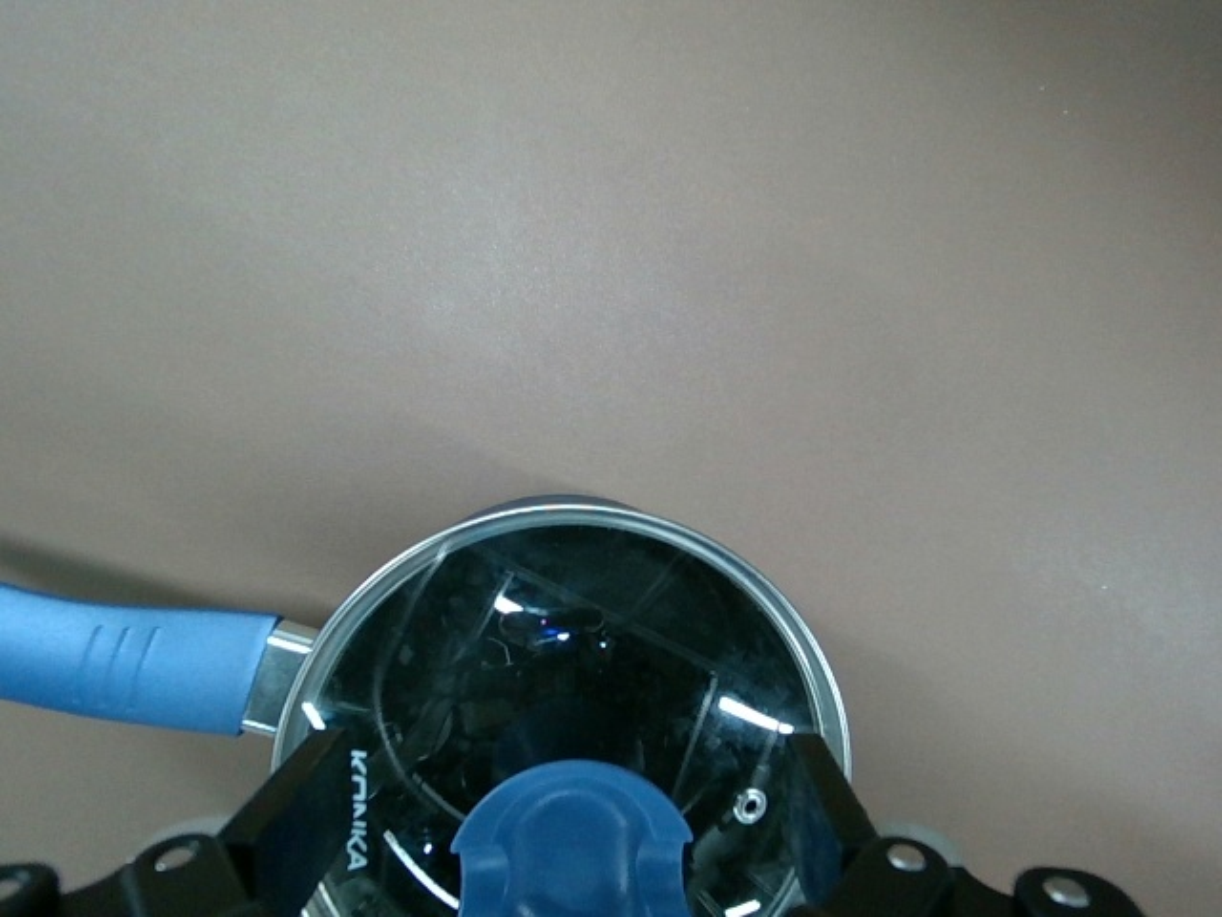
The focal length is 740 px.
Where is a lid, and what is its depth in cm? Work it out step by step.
Location: (545, 631)
Edges: (287, 707), (841, 707)
Size in the image = 841 - 287 = 554 px
True size ~ 16.7 cm
Depth = focal length * true size / size in the image = 740 * 16.7 / 554 = 22.3 cm
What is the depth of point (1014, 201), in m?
0.305
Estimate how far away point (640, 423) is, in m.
0.300
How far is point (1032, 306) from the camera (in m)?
0.309
